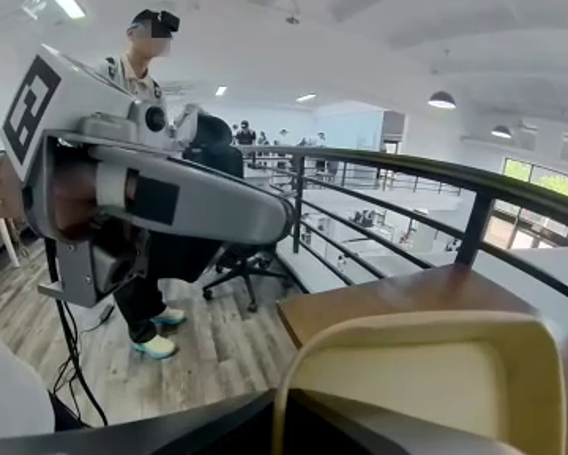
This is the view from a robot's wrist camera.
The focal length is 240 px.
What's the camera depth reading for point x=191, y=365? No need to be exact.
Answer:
105 cm
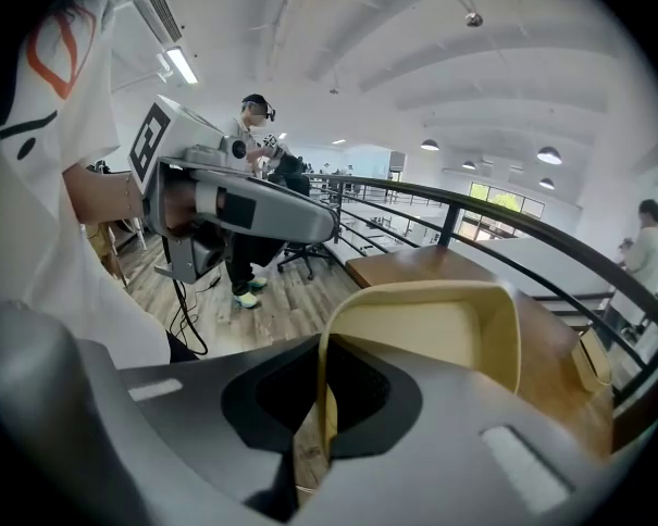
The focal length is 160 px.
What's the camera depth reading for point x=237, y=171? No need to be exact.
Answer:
14 cm
